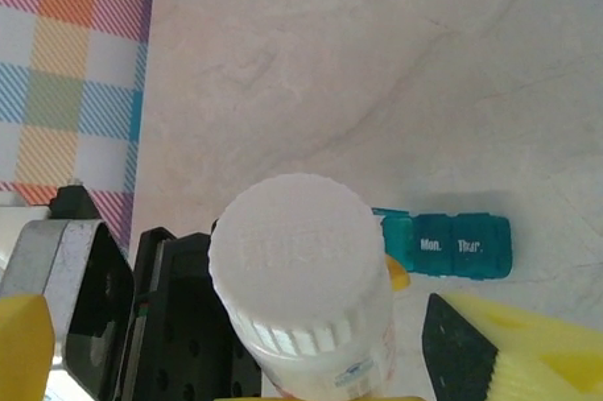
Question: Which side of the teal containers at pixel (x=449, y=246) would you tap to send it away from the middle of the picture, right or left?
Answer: left

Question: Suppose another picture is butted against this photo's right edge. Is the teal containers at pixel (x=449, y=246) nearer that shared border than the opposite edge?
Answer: yes

